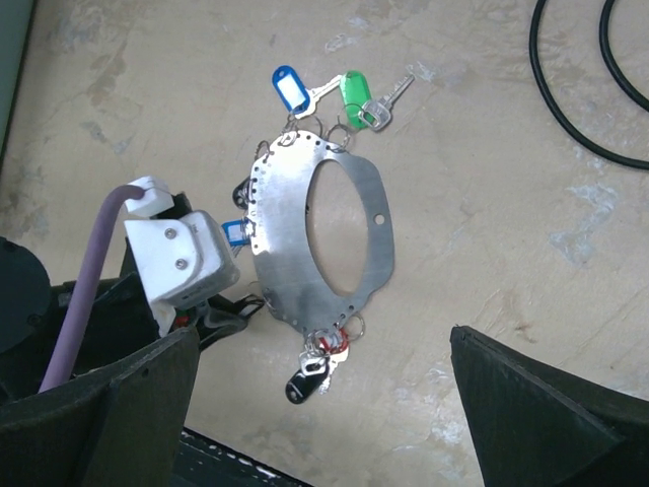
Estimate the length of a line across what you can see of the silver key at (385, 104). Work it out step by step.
Real size: about 5.1 cm
Opposite edges: (367, 123), (413, 76)
Size in pixels = sqrt((413 - 367)^2 + (123 - 76)^2) = 66 px
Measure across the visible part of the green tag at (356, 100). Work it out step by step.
Real size: about 4.8 cm
Opposite edges: (350, 71), (363, 127)
Size in pixels = sqrt((363 - 350)^2 + (127 - 71)^2) = 57 px
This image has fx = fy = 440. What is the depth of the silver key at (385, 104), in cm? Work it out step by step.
Depth = focal length * real size / size in pixels = 440 * 5.1 / 66 = 34.0 cm
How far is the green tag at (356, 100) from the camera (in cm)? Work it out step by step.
Depth = focal length * real size / size in pixels = 440 * 4.8 / 57 = 37.1 cm
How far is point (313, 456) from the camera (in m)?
0.375
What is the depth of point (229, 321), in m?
0.350
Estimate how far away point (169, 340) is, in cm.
12.8
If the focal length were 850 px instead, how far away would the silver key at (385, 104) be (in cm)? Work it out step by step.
Depth = focal length * real size / size in pixels = 850 * 5.1 / 66 = 65.7 cm
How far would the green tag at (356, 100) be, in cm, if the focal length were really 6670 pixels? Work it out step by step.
Depth = focal length * real size / size in pixels = 6670 * 4.8 / 57 = 561.7 cm
